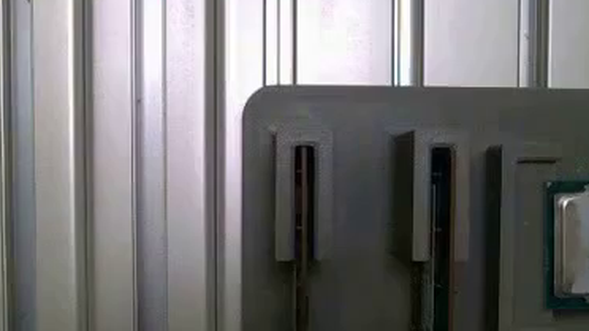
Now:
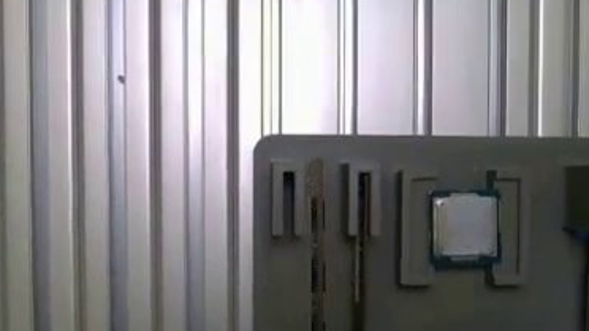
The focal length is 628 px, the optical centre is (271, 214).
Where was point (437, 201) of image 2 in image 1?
[562, 200]
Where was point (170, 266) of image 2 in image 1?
[106, 304]
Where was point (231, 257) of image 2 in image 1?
[209, 289]
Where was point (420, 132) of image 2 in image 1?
[528, 85]
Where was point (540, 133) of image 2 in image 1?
out of view
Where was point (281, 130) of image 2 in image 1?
[294, 82]
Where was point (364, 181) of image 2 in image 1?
[443, 162]
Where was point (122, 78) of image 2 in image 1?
out of view
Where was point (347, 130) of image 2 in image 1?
[406, 80]
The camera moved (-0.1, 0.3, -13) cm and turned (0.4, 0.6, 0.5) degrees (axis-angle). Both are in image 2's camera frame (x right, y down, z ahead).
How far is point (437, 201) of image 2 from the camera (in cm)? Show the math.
Match in image 1: (562, 200)
Lens distortion: small
Corrected for the turn = (562, 200) rotated by (-0.4, -0.6, -0.5) degrees = (554, 202)
Parallax in x = 554 - 437 = 117 px
Pixels from centre = 554 - 271 = 283 px
Depth = (focal length * move right - pixels from centre * move ahead) / parallax = (628 * (-0.1) - 283 * (-13)) / 117 = (-62.8 - (-3679)) / 117 = 3616.2 / 117 = 30.9 cm
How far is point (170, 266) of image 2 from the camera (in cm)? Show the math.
Match in image 1: (106, 304)
Lens distortion: small
Corrected for the turn = (106, 304) rotated by (-0.4, -0.6, -0.5) degrees = (100, 310)
Parallax in x = 100 - 170 = -70 px
Pixels from centre = 100 - 271 = -171 px
Depth = (focal length * move right - pixels from centre * move ahead) / parallax = (628 * (-0.1) - (-171) * (-13)) / (-70) = (-62.8 - 2223) / (-70) = -2285.8 / (-70) = 32.7 cm
